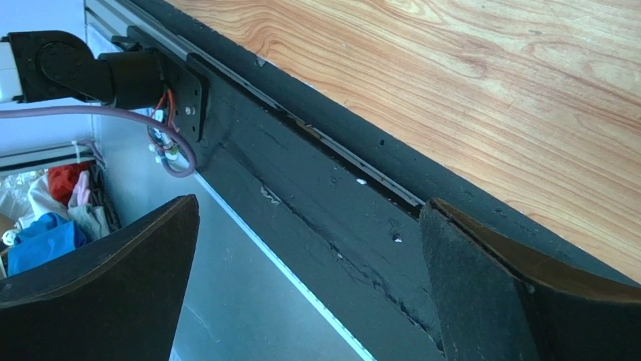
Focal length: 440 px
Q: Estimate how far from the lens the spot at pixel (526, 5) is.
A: 19.1 centimeters
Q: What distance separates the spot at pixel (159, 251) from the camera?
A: 11.4 centimeters
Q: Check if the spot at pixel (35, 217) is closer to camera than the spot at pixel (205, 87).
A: no
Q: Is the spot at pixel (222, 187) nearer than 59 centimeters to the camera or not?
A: yes
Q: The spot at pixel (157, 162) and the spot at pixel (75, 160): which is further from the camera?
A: the spot at pixel (75, 160)
